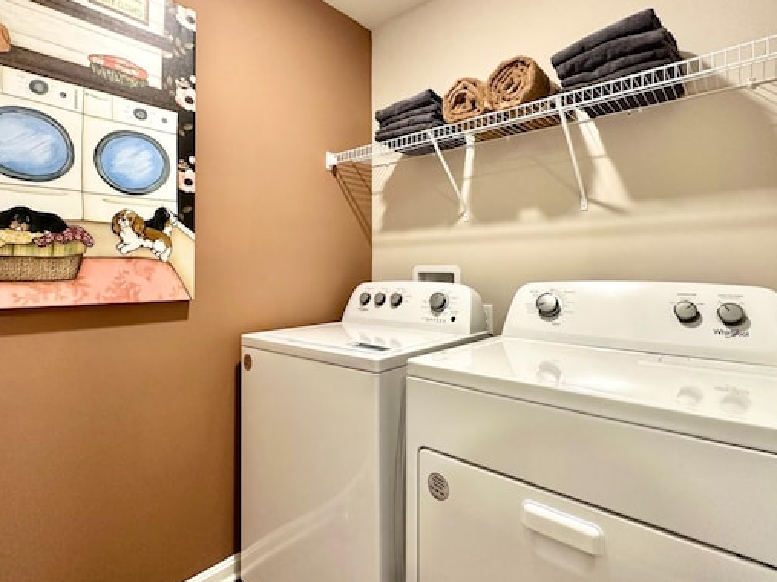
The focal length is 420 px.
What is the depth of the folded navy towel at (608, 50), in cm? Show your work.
Edge pixels: (555, 69), (674, 38)
True size ≈ 35.2 cm
Size in the image = √((674 - 555)² + (69 - 38)²) = 123 px
Distance from the camera = focal length × true size / size in the image = 420 × 35.2 / 123 = 120.2 cm
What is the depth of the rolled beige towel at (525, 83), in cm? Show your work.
Edge pixels: (487, 99), (551, 79)
True size ≈ 23.3 cm
Size in the image = √((551 - 487)² + (99 - 79)²) = 67 px
Distance from the camera = focal length × true size / size in the image = 420 × 23.3 / 67 = 146.1 cm
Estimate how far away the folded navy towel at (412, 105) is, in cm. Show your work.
Edge pixels: (375, 116), (440, 96)
True size ≈ 28.7 cm
Size in the image = √((440 - 375)² + (116 - 96)²) = 68 px
Distance from the camera = focal length × true size / size in the image = 420 × 28.7 / 68 = 177.3 cm
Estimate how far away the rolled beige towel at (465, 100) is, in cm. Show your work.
Edge pixels: (441, 103), (489, 103)
True size ≈ 18.1 cm
Size in the image = 489 - 441 = 48 px
Distance from the camera = focal length × true size / size in the image = 420 × 18.1 / 48 = 158.4 cm
